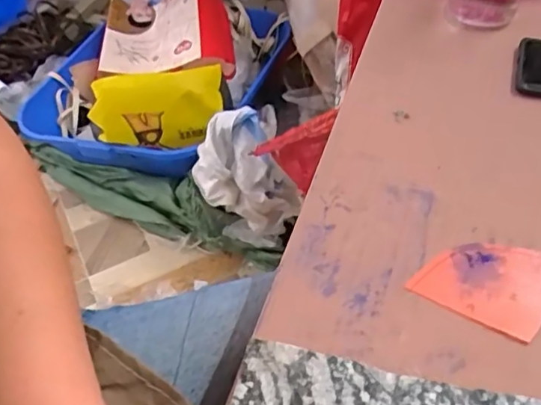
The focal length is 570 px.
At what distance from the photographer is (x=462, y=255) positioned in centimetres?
37.5

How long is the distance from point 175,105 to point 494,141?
775 mm

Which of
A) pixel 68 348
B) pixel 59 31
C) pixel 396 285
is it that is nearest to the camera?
pixel 68 348

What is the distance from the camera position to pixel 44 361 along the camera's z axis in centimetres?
29.6

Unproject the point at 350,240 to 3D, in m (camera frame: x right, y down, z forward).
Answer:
(0.055, 0.026, 0.390)

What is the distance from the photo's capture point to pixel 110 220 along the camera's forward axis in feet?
4.262

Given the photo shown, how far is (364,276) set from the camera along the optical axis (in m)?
0.368

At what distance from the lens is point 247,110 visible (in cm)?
101.5

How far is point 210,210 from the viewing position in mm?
1155

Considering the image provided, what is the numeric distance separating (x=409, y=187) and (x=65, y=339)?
0.253 m

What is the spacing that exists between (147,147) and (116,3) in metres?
0.395

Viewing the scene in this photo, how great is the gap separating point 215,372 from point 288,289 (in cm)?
11.4

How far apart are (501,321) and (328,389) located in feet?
0.386

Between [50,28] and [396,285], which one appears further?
[50,28]

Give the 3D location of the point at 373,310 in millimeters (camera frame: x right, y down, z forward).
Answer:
(65, 68, 356)

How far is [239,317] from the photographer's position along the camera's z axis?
0.453 m

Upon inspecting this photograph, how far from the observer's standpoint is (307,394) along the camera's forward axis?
307mm

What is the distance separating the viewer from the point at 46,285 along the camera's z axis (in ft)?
1.053

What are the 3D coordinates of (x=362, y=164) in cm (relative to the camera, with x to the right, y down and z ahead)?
(7.1, -2.9, 43.6)

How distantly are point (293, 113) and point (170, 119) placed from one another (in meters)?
0.341

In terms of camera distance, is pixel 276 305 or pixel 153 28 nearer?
pixel 276 305

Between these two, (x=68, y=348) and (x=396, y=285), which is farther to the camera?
(x=396, y=285)

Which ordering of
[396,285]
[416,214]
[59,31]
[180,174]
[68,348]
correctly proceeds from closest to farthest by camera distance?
[68,348], [396,285], [416,214], [180,174], [59,31]
